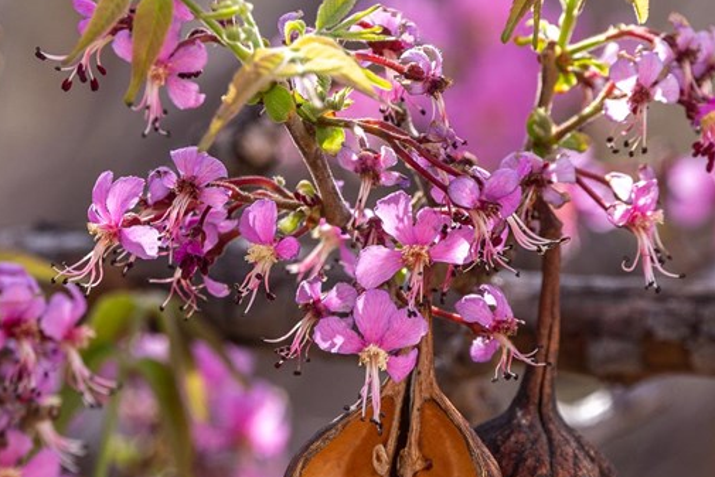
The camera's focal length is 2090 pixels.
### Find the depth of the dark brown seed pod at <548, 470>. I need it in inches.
Roughly 20.2 inches.

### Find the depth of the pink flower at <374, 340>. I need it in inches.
Roughly 19.4 inches.

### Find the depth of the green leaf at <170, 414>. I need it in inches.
Roughly 27.6 inches.

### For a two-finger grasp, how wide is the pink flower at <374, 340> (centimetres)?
About 2.9 centimetres.

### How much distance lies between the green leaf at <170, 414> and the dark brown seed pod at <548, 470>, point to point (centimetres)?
Best guess: 21.3 centimetres.

